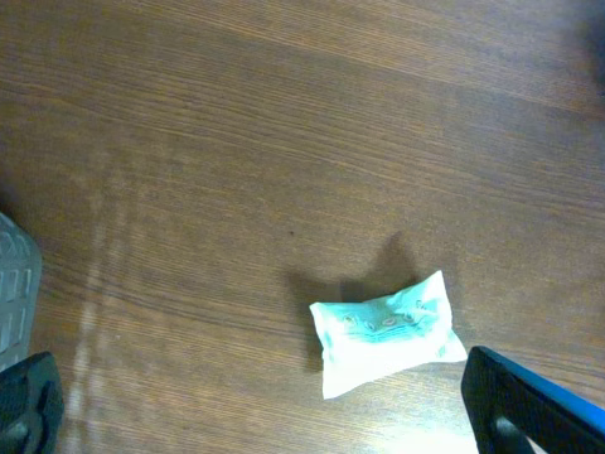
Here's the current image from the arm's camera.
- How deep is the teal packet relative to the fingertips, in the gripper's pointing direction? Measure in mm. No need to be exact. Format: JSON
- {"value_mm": 196}
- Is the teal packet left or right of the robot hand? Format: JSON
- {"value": "right"}
